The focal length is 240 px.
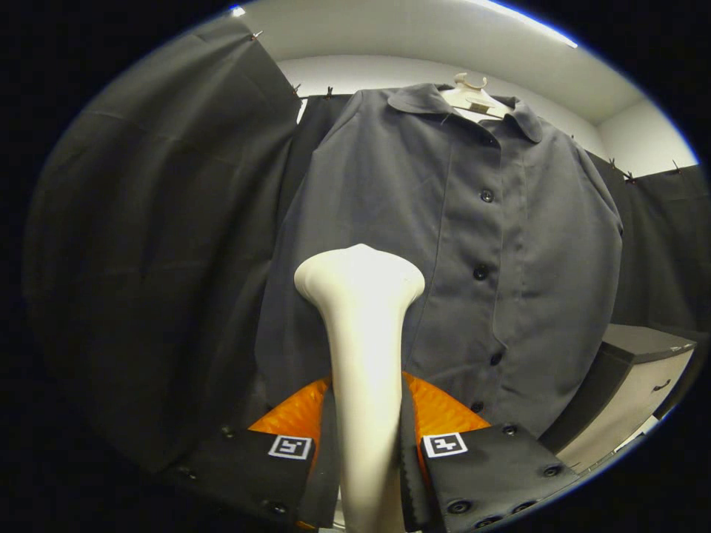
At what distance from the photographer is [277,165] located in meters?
1.01

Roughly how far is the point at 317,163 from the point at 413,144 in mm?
124

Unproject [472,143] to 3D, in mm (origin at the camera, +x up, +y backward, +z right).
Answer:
(187, -251, 147)

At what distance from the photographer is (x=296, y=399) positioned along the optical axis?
0.10m

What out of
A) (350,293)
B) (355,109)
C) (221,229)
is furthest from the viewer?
(221,229)

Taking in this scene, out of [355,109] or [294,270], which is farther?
[355,109]

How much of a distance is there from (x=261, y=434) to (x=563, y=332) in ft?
1.10

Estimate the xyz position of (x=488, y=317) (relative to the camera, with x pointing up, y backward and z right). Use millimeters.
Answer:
(-62, -228, 143)

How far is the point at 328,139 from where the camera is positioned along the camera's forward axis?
0.27 m

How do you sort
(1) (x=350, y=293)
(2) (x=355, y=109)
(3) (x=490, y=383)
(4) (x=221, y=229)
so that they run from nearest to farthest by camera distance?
1. (1) (x=350, y=293)
2. (3) (x=490, y=383)
3. (2) (x=355, y=109)
4. (4) (x=221, y=229)

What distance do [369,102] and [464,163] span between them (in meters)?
0.19

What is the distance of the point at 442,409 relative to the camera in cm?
8.8

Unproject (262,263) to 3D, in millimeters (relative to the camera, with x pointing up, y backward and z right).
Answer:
(19, -978, -394)

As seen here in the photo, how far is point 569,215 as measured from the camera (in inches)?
8.85

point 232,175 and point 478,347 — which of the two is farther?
point 232,175

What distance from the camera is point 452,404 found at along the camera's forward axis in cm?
9.1

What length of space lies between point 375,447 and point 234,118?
3.330 feet

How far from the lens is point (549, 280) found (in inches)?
8.85

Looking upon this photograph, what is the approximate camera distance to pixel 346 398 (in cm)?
10.1

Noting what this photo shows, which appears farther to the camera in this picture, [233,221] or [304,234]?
[233,221]

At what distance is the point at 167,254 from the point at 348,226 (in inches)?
22.91

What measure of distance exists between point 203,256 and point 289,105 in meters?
0.98

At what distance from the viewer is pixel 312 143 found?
42.35 inches
